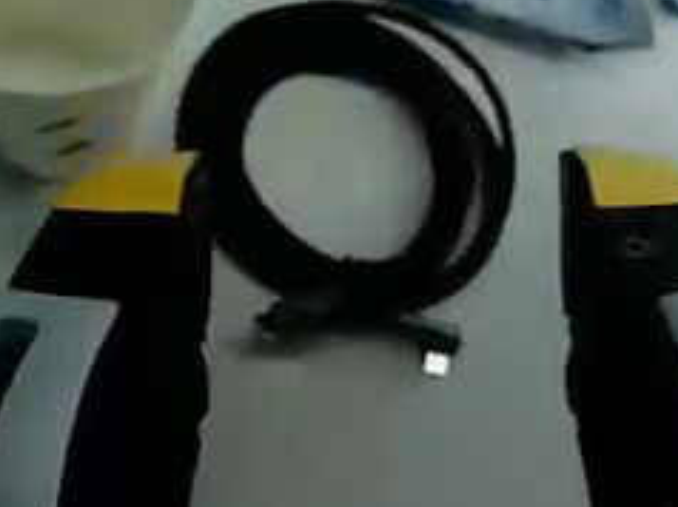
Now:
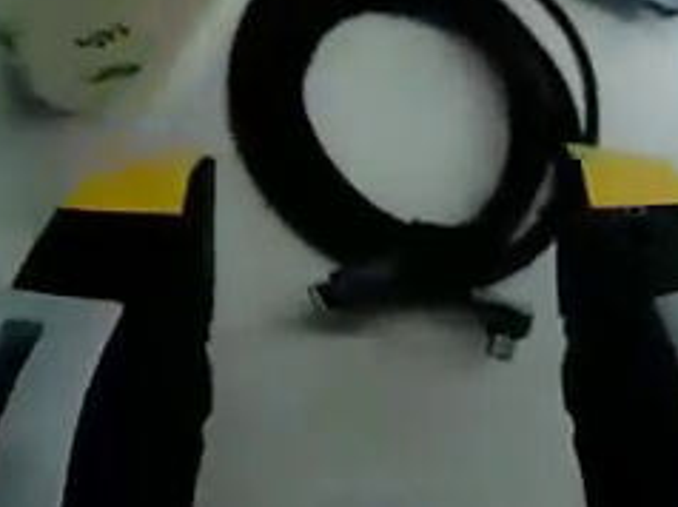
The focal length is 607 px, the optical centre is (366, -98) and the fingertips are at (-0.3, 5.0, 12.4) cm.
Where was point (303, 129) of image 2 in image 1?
[243, 183]
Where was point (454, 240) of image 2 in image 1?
[383, 273]
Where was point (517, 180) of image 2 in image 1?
[441, 217]
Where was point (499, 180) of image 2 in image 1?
[425, 218]
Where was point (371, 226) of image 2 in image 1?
[306, 264]
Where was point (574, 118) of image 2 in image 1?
[498, 156]
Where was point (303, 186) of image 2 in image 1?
[245, 231]
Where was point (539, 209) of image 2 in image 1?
[470, 237]
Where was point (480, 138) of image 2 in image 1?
[405, 181]
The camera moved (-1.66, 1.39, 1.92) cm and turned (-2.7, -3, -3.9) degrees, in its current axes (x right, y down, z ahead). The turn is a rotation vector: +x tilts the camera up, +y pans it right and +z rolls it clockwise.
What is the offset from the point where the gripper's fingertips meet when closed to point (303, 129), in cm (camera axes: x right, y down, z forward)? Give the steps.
In image 1: (243, 183)
Lens distortion: too large to triangulate
Depth by eye ≈ 14.6 cm
Right of the camera ≈ -1.6 cm
Down from the camera ≈ 5.8 cm
Offset = (right, down, depth) - fingertips = (-1.6, 5.8, 14.6) - (-0.3, 5.0, 12.4) = (-1.3, 0.8, 2.2) cm
Between the fingers? no
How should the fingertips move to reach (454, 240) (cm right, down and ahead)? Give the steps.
In image 1: (383, 273)
Lens distortion: too large to triangulate
Depth by eye ≈ 13.6 cm
Right of the camera ≈ 2.2 cm
Down from the camera ≈ 8.6 cm
Offset = (right, down, depth) - fingertips = (2.2, 8.6, 13.6) - (-0.3, 5.0, 12.4) = (2.5, 3.6, 1.2) cm
Between the fingers? no
